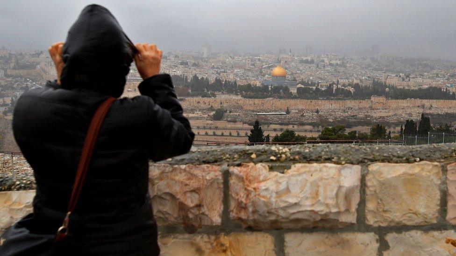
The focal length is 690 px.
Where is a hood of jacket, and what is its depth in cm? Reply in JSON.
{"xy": [96, 53], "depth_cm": 260.7}
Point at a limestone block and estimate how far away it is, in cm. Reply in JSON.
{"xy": [295, 196], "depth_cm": 319.6}
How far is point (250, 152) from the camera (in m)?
3.30
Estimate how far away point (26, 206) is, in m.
3.21
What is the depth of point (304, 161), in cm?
326.5
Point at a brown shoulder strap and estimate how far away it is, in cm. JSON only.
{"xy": [85, 162], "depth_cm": 256.2}
